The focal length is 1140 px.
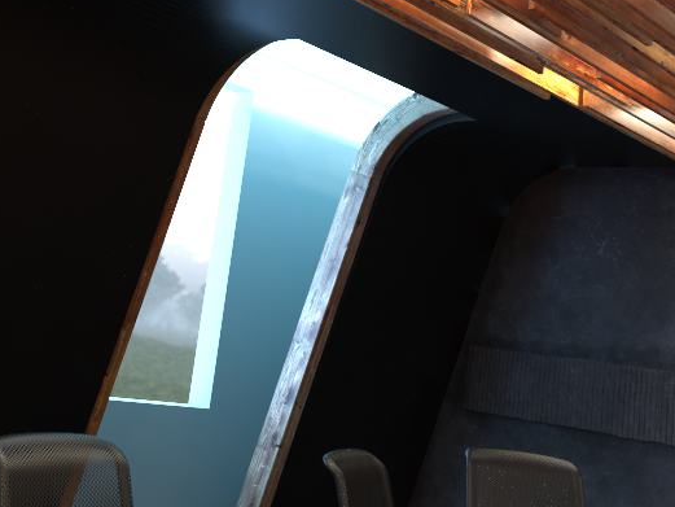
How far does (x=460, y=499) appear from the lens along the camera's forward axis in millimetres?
8568

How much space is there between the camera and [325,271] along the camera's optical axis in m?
7.46

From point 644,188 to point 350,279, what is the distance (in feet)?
7.10

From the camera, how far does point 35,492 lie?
2779 millimetres

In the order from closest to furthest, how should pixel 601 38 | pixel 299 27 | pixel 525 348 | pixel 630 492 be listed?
pixel 601 38 → pixel 299 27 → pixel 630 492 → pixel 525 348

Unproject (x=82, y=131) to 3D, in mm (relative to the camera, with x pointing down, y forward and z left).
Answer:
(-585, 5493, 1250)

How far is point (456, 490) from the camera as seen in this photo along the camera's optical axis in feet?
28.2

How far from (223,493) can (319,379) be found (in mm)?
1235

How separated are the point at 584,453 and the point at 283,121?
3.04 m

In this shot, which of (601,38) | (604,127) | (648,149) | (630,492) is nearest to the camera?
(601,38)

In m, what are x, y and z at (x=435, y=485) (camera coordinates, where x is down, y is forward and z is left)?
(1.62, 8.70, -0.68)

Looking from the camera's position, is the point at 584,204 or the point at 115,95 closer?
the point at 115,95

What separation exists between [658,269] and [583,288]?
54cm

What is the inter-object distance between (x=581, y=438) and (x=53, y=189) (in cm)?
422

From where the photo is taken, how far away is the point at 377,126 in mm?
7372

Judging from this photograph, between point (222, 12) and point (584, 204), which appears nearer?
point (222, 12)

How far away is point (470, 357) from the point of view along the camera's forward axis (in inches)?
341

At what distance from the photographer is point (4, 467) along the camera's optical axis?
268 cm

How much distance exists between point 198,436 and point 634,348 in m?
2.94

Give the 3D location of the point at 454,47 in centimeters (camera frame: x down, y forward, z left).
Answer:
(-92, 509, -53)

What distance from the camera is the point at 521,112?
6690 mm

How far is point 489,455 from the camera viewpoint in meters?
5.50

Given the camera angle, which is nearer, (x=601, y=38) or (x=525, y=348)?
(x=601, y=38)
